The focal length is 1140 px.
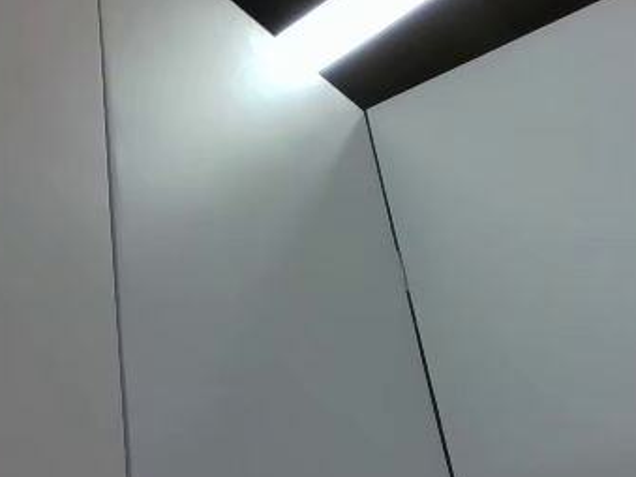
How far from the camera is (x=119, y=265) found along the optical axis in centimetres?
69.9

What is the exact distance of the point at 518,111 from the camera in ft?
3.718

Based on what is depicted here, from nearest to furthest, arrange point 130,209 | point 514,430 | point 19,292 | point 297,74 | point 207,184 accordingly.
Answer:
1. point 19,292
2. point 130,209
3. point 207,184
4. point 514,430
5. point 297,74

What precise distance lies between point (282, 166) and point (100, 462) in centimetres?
44.6

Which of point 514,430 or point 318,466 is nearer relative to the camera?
point 318,466

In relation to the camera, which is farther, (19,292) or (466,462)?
(466,462)

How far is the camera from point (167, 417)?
0.670 metres

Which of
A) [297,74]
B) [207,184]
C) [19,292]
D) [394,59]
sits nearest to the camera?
[19,292]

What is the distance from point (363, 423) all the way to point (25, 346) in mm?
369

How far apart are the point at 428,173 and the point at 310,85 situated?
0.484ft

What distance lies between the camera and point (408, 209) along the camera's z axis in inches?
45.50

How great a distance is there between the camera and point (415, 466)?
938 mm

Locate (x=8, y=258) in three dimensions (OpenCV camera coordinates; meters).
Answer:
(-0.168, 0.011, 0.609)

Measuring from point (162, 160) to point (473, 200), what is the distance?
1.314ft

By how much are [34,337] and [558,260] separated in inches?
22.19

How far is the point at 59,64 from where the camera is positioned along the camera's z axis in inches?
29.46

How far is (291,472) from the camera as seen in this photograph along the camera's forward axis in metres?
0.765

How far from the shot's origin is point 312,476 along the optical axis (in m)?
0.788

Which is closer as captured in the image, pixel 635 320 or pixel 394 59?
pixel 635 320

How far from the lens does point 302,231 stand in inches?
38.12

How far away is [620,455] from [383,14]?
6.271 ft

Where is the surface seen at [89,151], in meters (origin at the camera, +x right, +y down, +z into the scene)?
(-0.148, -0.057, 0.733)

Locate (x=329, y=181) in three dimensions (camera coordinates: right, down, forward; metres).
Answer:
(0.010, -0.054, 1.074)
